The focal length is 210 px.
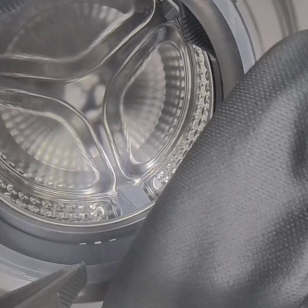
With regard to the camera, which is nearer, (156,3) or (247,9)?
(247,9)

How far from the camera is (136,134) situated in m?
0.499

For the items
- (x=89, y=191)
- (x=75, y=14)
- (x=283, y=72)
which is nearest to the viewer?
(x=283, y=72)

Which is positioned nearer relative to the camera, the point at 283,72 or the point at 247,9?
the point at 283,72

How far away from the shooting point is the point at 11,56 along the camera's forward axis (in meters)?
0.337

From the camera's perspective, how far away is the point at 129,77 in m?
0.429

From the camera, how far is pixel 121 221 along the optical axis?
0.285 metres

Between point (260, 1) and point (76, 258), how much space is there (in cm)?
34.2

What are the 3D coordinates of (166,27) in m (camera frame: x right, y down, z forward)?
(0.021, -0.282, 0.414)

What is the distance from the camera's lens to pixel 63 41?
36.1 cm

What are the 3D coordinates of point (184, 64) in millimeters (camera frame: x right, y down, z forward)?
(70, -218, 473)

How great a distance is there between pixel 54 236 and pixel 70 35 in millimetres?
359

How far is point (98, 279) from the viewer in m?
0.210

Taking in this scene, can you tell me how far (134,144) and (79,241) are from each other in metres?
0.294

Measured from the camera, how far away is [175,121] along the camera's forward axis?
1.716 ft

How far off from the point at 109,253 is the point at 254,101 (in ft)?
0.780

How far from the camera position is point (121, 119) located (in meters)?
0.459

